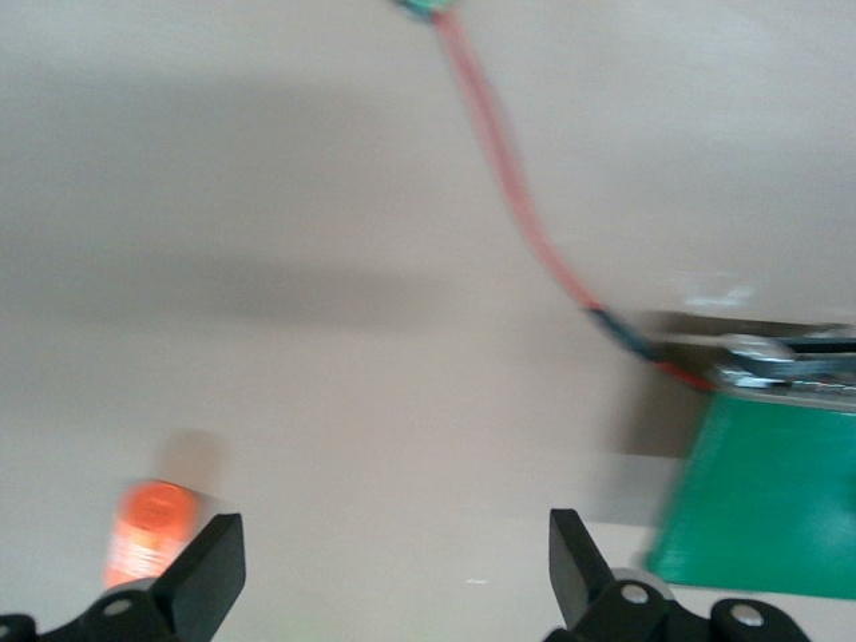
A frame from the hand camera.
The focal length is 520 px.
Question: What's the camera's distance to the green tray near (763,515)?
1. 316 mm
2. 475 mm
3. 715 mm
4. 210 mm
Answer: 1. 316 mm

Question: What's the camera's distance to the orange cylinder near (155,518)?
1. 371 mm
2. 636 mm
3. 1090 mm
4. 217 mm
Answer: 1. 371 mm

Question: Relative to my gripper, is the orange cylinder near (155,518) on the left or the right?
1. left
2. right
Answer: 1. left

Question: Give the lateral move that would center the gripper on the green tray near (763,515).
1. right: 214 mm
2. left: 214 mm
Answer: 1. right: 214 mm

